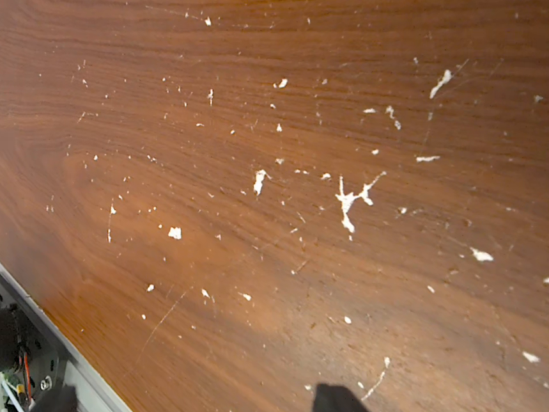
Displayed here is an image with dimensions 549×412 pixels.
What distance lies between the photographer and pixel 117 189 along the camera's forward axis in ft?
1.141

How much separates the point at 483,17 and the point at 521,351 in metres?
0.126

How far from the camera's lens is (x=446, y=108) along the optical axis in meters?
0.211

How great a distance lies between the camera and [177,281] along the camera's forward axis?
1.009 ft

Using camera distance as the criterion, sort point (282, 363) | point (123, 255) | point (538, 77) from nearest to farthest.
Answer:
point (538, 77), point (282, 363), point (123, 255)

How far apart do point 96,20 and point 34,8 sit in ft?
0.495

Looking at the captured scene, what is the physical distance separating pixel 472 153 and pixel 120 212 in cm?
25.4

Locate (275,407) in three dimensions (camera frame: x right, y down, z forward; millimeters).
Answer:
(-3, 106, 262)

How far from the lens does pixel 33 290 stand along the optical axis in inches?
17.11

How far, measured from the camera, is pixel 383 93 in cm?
22.5

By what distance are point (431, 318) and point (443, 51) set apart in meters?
0.111

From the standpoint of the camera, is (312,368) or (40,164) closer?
(312,368)

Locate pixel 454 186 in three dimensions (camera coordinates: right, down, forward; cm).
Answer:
(7.4, -0.9, 21.0)

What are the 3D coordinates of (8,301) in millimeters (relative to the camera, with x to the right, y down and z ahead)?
(-314, 107, 462)

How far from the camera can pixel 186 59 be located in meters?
0.300

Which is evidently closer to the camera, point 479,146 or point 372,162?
point 479,146

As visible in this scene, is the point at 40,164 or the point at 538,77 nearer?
the point at 538,77

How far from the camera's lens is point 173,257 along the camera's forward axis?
309 mm

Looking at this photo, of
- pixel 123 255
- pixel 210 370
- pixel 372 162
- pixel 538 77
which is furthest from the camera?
pixel 123 255

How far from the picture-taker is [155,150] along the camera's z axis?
32.0 centimetres

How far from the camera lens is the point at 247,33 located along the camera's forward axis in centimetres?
26.9

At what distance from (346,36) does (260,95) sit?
2.26 inches

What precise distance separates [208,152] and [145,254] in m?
0.096
